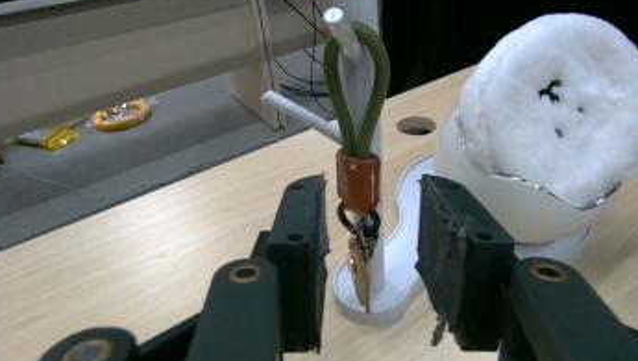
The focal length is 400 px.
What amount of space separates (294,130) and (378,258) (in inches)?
62.84

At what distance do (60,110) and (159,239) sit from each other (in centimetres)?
126.1

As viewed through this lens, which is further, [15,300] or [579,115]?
[15,300]

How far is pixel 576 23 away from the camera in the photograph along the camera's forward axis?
0.27 metres

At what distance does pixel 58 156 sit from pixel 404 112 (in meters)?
1.85

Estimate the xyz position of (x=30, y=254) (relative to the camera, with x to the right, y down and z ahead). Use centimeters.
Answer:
(-26.7, 6.9, 38.4)

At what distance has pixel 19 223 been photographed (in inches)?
58.68

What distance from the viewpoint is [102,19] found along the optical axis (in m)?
1.31

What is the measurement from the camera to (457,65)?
1373 millimetres

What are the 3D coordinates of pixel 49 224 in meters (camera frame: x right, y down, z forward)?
(-0.953, 0.157, 1.465)

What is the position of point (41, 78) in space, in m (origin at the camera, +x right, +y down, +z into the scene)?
(-0.872, -0.321, 1.304)

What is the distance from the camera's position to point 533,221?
0.852ft

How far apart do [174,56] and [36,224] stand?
0.78 meters

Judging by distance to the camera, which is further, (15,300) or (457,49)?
(457,49)

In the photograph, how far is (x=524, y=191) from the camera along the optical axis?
0.823 ft

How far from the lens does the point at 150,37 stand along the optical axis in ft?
4.64

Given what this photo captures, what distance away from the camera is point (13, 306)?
13.09 inches

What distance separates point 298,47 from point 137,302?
1559mm

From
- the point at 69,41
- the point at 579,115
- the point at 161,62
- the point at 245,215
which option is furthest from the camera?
the point at 161,62

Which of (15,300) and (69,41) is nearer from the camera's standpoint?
(15,300)

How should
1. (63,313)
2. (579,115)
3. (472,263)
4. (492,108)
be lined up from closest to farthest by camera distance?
(472,263), (492,108), (579,115), (63,313)

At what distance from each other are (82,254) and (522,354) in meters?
0.40

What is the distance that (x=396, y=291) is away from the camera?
28.4 cm
